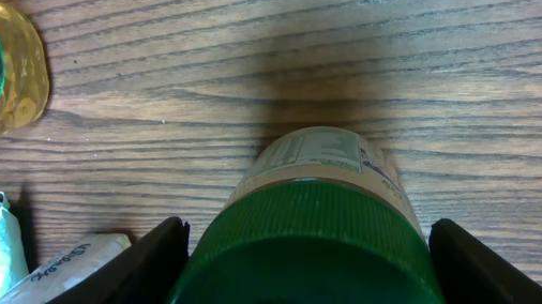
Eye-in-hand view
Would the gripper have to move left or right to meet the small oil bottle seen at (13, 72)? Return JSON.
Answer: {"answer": "left"}
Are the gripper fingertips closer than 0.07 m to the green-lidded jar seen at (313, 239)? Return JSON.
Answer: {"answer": true}
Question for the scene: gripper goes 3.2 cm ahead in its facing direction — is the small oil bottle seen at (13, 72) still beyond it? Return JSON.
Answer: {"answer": true}
